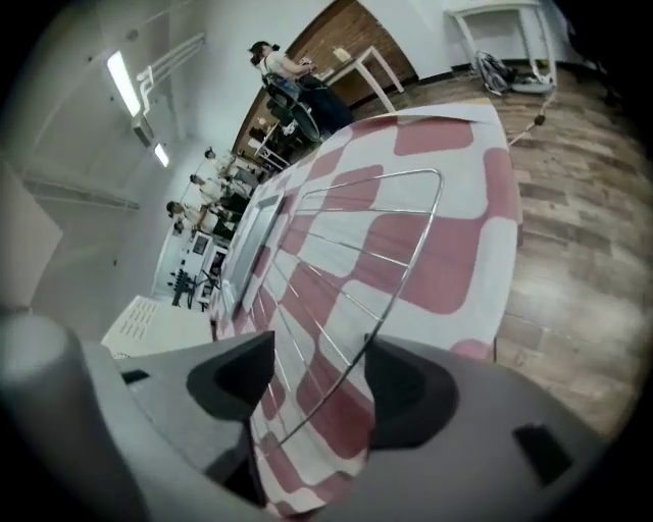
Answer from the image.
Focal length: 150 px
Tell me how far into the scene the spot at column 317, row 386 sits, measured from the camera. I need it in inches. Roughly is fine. The depth is 5 in.
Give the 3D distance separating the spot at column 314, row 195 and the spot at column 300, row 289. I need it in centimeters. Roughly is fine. They're about 16 cm apart.
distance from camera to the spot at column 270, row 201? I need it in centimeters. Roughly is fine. 39 cm.
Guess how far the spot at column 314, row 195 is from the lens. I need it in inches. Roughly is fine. 10 in or so.
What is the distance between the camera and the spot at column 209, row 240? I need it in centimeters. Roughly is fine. The camera is 193 cm from the spot at column 209, row 240.
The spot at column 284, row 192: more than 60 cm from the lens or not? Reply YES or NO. NO
